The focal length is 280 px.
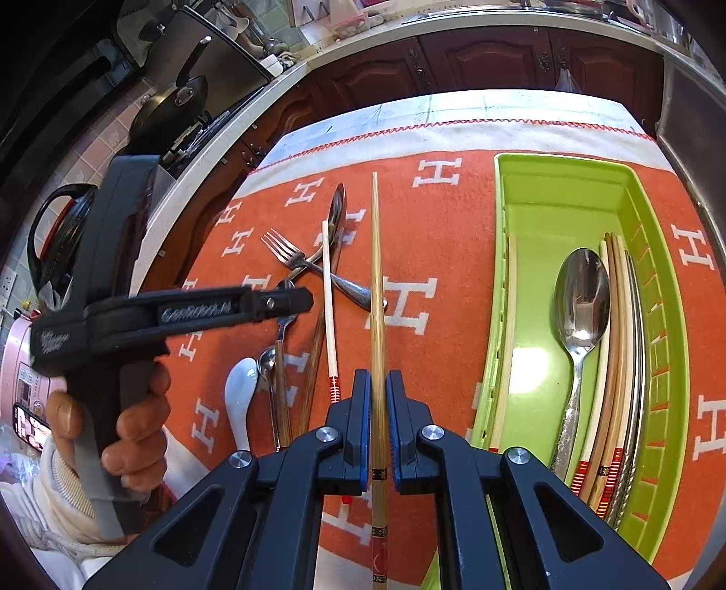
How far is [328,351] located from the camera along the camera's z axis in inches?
7.97

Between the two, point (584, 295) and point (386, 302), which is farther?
point (386, 302)

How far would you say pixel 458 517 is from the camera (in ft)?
0.15

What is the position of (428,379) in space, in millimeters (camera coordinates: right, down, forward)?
(34, 43, 171)

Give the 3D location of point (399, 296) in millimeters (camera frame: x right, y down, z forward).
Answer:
(18, -11, 206)

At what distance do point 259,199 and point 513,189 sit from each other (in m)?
0.36

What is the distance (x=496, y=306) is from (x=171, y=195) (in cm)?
52.9

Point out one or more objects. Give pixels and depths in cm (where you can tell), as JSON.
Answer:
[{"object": "green tray", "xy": [512, 189], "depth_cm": 18.8}, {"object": "white ceramic spoon", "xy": [240, 395], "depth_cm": 20.6}, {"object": "frying pan", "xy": [177, 104]}, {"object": "bamboo chopstick", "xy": [375, 272], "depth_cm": 14.6}, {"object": "steel spoon", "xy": [581, 295], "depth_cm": 12.8}]

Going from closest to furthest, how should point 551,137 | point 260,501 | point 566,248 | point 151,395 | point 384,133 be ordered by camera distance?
point 260,501 → point 151,395 → point 566,248 → point 551,137 → point 384,133

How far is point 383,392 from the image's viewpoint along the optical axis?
0.12 meters

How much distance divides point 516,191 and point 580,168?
0.199 ft

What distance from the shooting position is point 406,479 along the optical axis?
6.5cm

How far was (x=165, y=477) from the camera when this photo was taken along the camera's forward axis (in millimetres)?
222

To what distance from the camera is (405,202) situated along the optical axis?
248mm

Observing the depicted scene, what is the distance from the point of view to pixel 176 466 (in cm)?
22.3

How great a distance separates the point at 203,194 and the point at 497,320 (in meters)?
0.56

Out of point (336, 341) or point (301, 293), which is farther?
point (336, 341)

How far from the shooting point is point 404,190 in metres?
0.26
